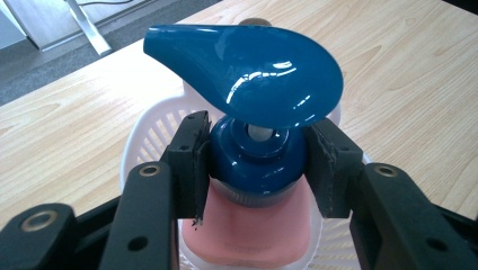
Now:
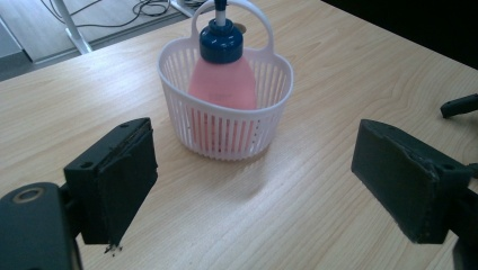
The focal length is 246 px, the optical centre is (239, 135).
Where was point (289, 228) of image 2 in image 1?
out of view
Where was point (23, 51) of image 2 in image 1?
[27, 38]
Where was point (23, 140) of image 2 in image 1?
out of view
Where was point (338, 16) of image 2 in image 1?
out of view
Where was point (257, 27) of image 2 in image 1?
[288, 23]
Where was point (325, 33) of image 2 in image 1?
[387, 28]
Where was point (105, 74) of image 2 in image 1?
[79, 115]
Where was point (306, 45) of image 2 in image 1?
[360, 52]
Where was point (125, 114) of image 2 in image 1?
[103, 187]
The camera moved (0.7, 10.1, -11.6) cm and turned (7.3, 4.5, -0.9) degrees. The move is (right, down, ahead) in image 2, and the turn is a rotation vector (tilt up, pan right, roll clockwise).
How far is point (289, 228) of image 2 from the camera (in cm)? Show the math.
In image 1: out of view, so can't triangulate
Depth by eye ≈ 23.8 cm
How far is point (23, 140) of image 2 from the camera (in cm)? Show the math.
In image 1: out of view, so can't triangulate
Depth by eye ≈ 28.9 cm
